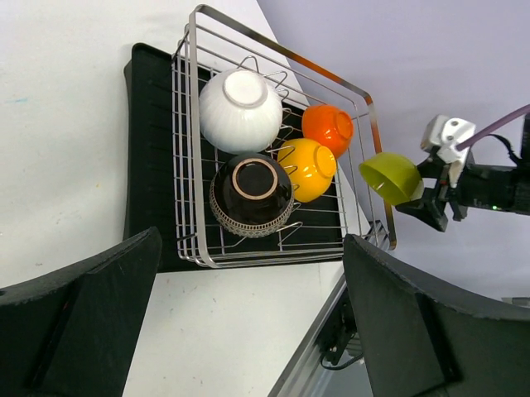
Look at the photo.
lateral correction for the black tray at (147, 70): left
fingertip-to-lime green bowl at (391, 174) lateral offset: right: 19.1 centimeters
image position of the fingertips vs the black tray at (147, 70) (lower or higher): lower
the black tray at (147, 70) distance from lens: 43.1 centimeters
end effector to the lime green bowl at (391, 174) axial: 25.6 centimeters
